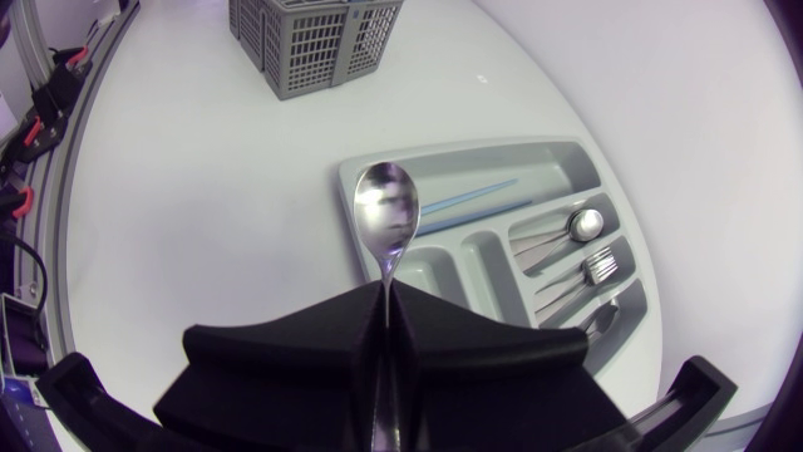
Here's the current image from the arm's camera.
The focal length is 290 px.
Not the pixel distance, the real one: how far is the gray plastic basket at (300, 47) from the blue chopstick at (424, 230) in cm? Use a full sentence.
The distance of the gray plastic basket at (300, 47) from the blue chopstick at (424, 230) is about 21.6 centimeters.

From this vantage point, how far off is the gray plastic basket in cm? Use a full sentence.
From the lens, the gray plastic basket is about 23.5 centimeters away.

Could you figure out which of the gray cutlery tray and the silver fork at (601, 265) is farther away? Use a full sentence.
For the gray cutlery tray versus the silver fork at (601, 265), the deeper object is the silver fork.

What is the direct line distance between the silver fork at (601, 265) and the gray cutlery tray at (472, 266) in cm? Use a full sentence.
distance from the silver fork at (601, 265) to the gray cutlery tray at (472, 266) is roughly 21.9 centimeters

